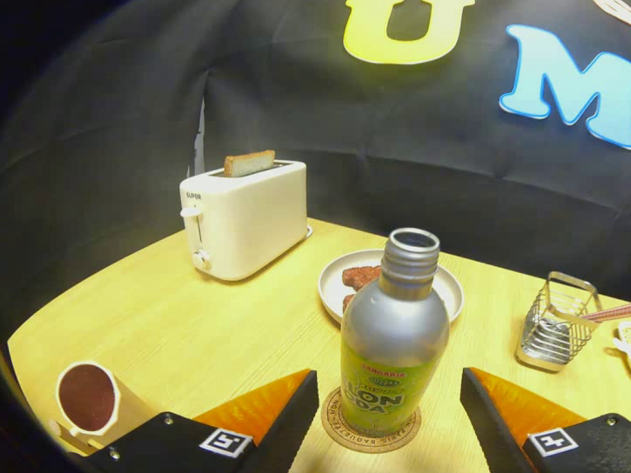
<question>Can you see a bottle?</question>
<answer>yes</answer>
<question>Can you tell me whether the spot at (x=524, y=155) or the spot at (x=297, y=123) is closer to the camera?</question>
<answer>spot at (x=524, y=155)</answer>
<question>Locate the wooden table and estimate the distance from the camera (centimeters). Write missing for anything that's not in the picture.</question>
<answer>(x=192, y=331), 34 centimeters</answer>
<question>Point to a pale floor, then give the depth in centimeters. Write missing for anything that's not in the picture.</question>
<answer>missing</answer>
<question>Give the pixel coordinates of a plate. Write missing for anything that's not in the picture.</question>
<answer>(x=449, y=292)</answer>
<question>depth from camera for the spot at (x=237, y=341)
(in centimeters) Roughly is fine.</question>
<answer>32</answer>
